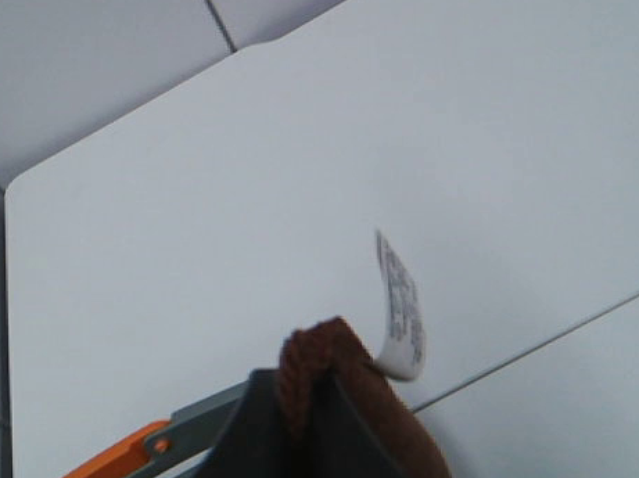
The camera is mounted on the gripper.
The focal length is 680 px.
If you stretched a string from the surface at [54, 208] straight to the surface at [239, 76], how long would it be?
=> 31.0 centimetres
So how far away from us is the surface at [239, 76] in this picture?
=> 94.5 centimetres
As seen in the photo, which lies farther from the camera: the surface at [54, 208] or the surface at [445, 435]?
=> the surface at [54, 208]
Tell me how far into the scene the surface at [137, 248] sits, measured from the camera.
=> 80.9 centimetres
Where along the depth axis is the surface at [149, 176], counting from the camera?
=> 88.5 centimetres
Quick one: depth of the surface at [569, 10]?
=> 79.1 centimetres
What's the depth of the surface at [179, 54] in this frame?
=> 95.1 centimetres
